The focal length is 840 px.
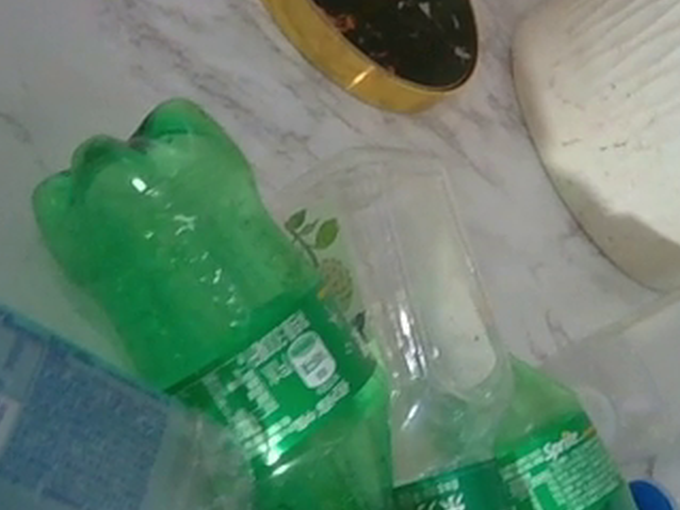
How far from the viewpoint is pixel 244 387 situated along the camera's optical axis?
226mm

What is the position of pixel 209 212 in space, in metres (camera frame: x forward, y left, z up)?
(0.236, 0.036, 0.012)

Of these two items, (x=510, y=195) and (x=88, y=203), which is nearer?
(x=88, y=203)

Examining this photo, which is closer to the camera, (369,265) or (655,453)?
(369,265)

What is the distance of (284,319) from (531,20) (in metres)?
0.360

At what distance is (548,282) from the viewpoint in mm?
449

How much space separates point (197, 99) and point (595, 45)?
25.1 cm

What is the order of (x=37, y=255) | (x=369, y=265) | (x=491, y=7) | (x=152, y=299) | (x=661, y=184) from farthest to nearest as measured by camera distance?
(x=491, y=7)
(x=661, y=184)
(x=369, y=265)
(x=37, y=255)
(x=152, y=299)

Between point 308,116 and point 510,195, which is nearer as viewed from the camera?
point 308,116

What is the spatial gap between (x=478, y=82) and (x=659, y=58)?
102mm

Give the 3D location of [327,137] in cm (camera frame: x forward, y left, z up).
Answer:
(36.8, 0.5, 5.2)

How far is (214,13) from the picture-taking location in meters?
0.348

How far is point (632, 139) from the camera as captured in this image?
0.453 metres

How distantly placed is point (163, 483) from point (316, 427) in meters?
0.050

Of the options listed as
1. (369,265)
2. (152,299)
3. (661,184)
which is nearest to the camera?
(152,299)

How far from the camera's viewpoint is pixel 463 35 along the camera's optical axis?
0.446 m

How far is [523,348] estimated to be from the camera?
411 mm

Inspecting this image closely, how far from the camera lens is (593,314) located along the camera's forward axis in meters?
0.469

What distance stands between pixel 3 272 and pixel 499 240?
261mm

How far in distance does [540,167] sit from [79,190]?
323 millimetres

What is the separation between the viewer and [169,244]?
0.233 metres

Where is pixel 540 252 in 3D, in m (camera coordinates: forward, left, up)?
(0.454, -0.110, 0.002)

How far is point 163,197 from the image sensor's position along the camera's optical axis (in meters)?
0.233
